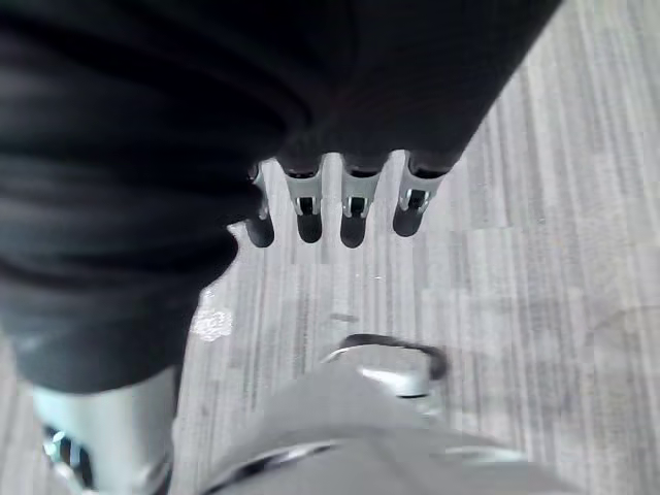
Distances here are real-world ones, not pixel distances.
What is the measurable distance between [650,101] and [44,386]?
90.7 centimetres

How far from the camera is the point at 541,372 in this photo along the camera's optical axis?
0.532 m

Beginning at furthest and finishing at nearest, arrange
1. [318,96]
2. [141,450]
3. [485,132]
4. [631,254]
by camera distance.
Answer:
[485,132] → [631,254] → [141,450] → [318,96]

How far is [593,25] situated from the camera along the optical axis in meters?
0.641

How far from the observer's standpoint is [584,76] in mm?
623

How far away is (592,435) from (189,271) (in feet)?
2.240

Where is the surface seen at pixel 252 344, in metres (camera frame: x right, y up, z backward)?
(-0.129, -0.166, -0.667)

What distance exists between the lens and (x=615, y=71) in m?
0.611

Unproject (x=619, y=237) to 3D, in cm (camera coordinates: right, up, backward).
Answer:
(51.4, 4.4, -54.9)

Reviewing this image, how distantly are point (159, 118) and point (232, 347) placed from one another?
0.678 m

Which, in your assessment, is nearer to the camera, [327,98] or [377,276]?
[327,98]

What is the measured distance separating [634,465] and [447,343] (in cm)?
31.0

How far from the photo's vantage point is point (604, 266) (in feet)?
1.785

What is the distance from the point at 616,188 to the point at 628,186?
2.0cm

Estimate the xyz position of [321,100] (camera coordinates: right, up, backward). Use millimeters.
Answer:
(1, 36, -71)

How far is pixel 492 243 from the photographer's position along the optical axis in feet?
1.952

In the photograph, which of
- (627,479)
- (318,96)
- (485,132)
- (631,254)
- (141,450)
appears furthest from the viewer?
(485,132)

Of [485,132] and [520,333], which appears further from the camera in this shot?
[485,132]

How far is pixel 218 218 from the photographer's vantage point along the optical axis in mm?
63

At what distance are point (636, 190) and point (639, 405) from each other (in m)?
0.357

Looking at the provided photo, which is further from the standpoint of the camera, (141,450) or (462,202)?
(462,202)

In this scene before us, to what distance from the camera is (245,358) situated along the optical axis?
2.178ft

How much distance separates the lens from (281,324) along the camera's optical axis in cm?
66.1
